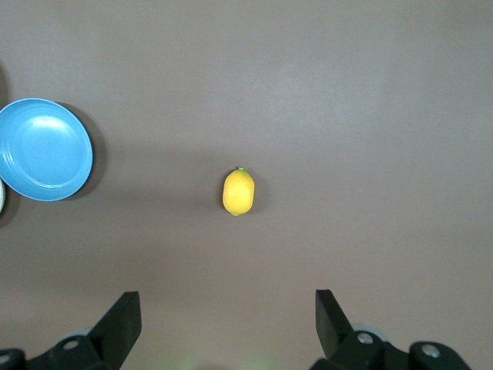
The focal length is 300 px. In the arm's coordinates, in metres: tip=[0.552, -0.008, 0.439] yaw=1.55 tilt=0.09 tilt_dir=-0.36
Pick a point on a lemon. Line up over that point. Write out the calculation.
Lemon: pixel (239, 184)
Spot straight below the gripper: (246, 175)
Error right in the image ≈ -0.014 m
Error up in the image ≈ -0.014 m
Image right, in the arm's axes = (cos(yaw), sin(yaw)) = (cos(1.55), sin(1.55)) = (0.021, 1.000)
Image up, in the arm's axes = (-sin(yaw), cos(yaw)) = (-1.000, 0.021)
Move = error right · image right + error up · image up = -0.014 · (0.021, 1.000) + (-0.014) · (-1.000, 0.021) = (0.014, -0.014) m
Goal = tip + move = (0.552, -0.008) + (0.014, -0.014) = (0.566, -0.022) m
Distance to move = √(0.014² + (-0.014)²) = 0.01980 m
Already lined up (within 0.02 m)? 0.01980 < 0.02, so yes
